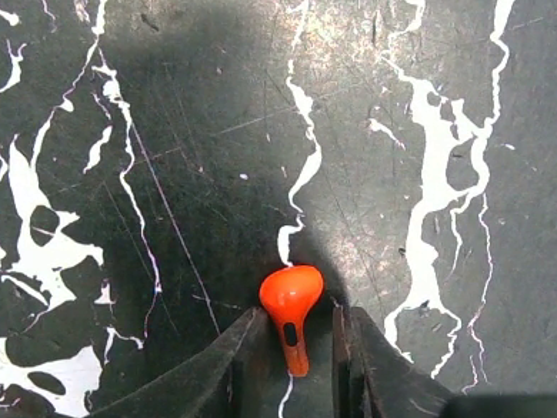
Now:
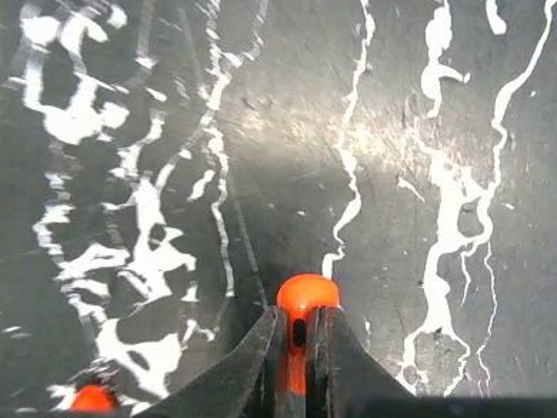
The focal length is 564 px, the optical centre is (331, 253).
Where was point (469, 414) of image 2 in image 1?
on the gripper
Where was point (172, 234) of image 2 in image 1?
[65, 220]
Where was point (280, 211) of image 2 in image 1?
[214, 177]
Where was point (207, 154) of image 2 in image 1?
[103, 104]
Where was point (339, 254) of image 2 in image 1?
[297, 225]
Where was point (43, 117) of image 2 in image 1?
out of view
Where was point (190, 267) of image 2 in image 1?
[99, 261]
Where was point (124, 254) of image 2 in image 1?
[0, 253]
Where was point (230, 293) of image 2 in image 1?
[158, 288]
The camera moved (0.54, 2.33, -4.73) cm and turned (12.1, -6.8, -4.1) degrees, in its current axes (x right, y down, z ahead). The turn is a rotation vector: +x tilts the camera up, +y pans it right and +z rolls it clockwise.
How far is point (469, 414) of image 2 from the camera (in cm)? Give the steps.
In image 1: it moves with the camera, so can't triangulate
Depth by eye ≈ 3.4 cm
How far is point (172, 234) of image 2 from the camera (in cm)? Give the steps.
In image 1: (65, 220)
Lens distortion: small
Without the rotation = (65, 220) rotated by (-12.1, 6.8, 4.1) degrees = (140, 323)
Disparity in y = 323 - 234 = 89 px
Pixels from centre = 323 - 253 = 70 px
Depth = (focal length · move down - pixels from centre · move ahead) / disparity = (564 · 2.33 - 70 · (-4.73)) / 89 = (1314.12 - (-331.1)) / 89 = 1645.22 / 89 = 18.5 cm
